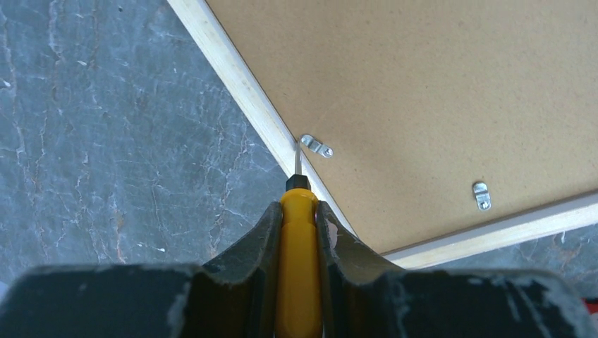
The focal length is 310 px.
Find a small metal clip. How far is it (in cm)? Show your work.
Position in the image: (312, 144)
Endpoints: (301, 136), (331, 155)
Apparent size = sqrt((331 - 301)^2 + (155 - 136)^2) = 36 px
Physical size ≈ 2.4 cm
Depth = focal length * physical size / apparent size = 310 * 2.4 / 36 = 20.7 cm
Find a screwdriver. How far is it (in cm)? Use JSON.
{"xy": [297, 323], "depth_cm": 8.9}
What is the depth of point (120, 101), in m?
0.229
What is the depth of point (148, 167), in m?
0.255
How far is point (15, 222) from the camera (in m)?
0.327
